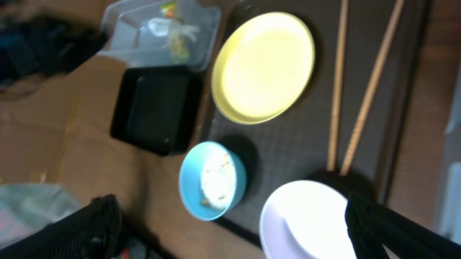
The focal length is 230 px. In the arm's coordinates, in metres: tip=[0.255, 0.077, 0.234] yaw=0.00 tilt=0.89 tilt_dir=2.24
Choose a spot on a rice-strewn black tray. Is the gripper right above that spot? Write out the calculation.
Rice-strewn black tray: at (281, 146)
Spot straight below the gripper: (340, 195)
Error right in the picture: about -0.086 m
Error up in the picture: about 0.066 m
Picture right, in the arm's axes = (cos(yaw), sin(yaw)) = (cos(0.00), sin(0.00)) = (1.000, 0.000)
Picture up, in the arm's axes = (-sin(yaw), cos(yaw)) = (0.000, 1.000)
Move = error right * picture right + error up * picture up = -0.086 * (1.000, 0.000) + 0.066 * (0.000, 1.000) = (-0.086, 0.066) m
Goal = tip + move = (0.255, 0.077) + (-0.086, 0.066) = (0.169, 0.143) m
Distance to move = sqrt((-0.086)^2 + 0.066^2) = 0.108 m
Lined up (within 0.02 m)? 0.108 >= 0.02, so no
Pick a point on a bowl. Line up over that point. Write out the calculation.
Bowl: at (209, 150)
Spot straight below the gripper: (340, 195)
Error right in the picture: about -0.202 m
Error up in the picture: about 0.066 m
Picture right, in the arm's axes = (cos(yaw), sin(yaw)) = (cos(0.00), sin(0.00)) = (1.000, 0.000)
Picture up, in the arm's axes = (-sin(yaw), cos(yaw)) = (0.000, 1.000)
Move = error right * picture right + error up * picture up = -0.202 * (1.000, 0.000) + 0.066 * (0.000, 1.000) = (-0.202, 0.066) m
Goal = tip + move = (0.255, 0.077) + (-0.202, 0.066) = (0.053, 0.143) m
Distance to move = sqrt((-0.202)^2 + 0.066^2) = 0.213 m
Lined up already (within 0.02 m)? 0.213 >= 0.02, so no
